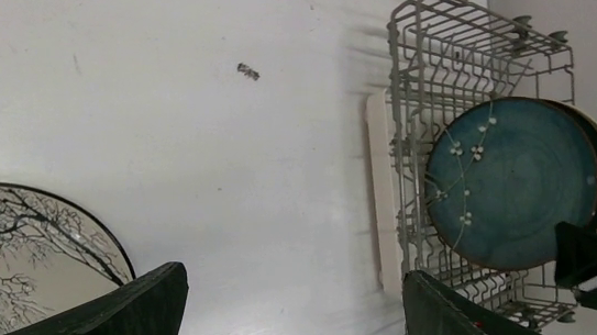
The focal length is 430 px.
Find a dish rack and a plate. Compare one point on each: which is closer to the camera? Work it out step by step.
Dish rack: pixel (460, 55), depth ≈ 66.8 cm
Plate: pixel (513, 170), depth ≈ 55.2 cm
Depths: 55.2 < 66.8
Closer to the camera: plate
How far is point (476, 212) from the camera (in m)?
0.58
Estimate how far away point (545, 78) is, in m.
0.82
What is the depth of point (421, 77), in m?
0.56
